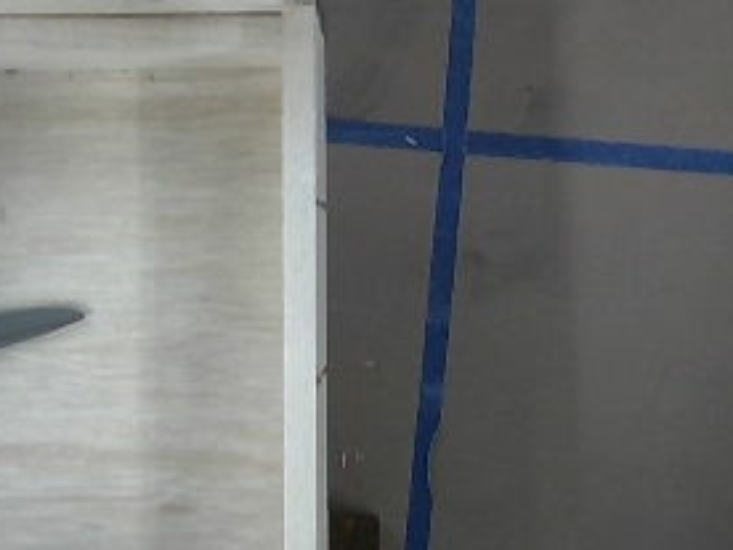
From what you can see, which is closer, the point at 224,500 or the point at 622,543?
the point at 224,500

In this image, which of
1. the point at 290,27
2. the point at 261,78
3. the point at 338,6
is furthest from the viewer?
the point at 338,6

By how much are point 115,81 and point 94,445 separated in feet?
0.371

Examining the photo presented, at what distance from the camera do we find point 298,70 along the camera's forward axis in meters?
0.347

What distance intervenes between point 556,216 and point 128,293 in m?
0.191

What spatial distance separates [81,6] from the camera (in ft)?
1.119

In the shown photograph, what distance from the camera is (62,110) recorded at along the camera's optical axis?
1.264ft

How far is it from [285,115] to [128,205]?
6.4 centimetres

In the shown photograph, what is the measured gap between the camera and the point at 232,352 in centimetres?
38.3

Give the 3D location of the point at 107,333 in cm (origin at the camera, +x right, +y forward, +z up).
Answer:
(-8.0, 38.6, -1.8)

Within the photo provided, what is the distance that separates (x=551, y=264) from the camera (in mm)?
500

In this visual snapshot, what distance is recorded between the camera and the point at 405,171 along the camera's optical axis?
1.634ft

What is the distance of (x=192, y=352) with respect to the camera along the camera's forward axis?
15.11 inches

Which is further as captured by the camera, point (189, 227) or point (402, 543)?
point (402, 543)

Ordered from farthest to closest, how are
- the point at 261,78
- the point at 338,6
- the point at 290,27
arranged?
the point at 338,6
the point at 261,78
the point at 290,27

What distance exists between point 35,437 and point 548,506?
0.732 ft

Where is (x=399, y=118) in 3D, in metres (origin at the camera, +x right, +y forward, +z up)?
(0.013, 0.495, 0.064)

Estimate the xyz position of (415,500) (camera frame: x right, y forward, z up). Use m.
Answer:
(0.021, 0.517, -0.094)

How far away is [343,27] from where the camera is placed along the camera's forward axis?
492mm

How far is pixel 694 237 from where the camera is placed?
0.496 metres

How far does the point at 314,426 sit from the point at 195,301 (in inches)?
2.35
